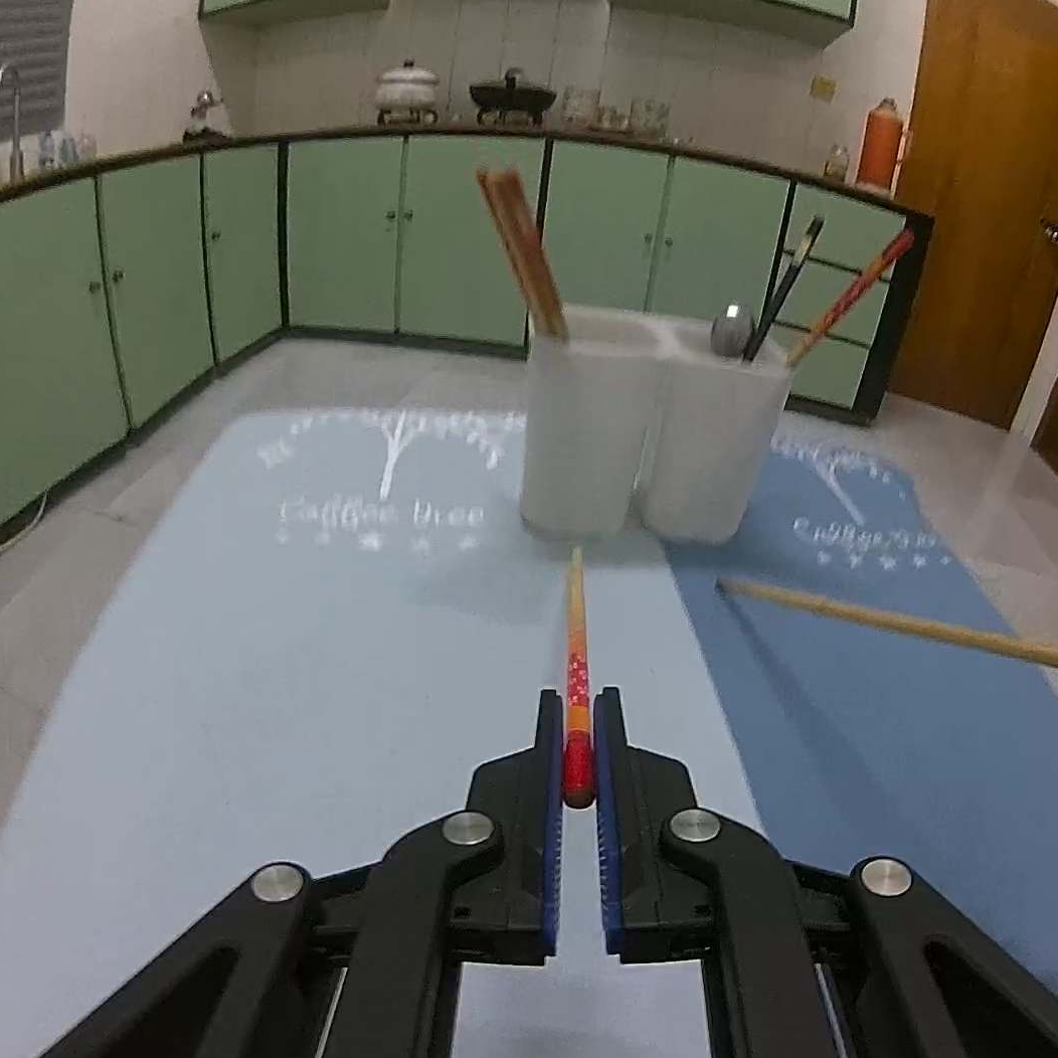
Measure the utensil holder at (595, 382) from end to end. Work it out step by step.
Actual span ~ 14.0 cm
Endpoints: (575, 537), (600, 310)
Apparent span = sqrt((600 - 575)**2 + (537 - 310)**2) = 228 px
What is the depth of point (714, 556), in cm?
37.7
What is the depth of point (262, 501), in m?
0.36
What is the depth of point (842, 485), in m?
0.48
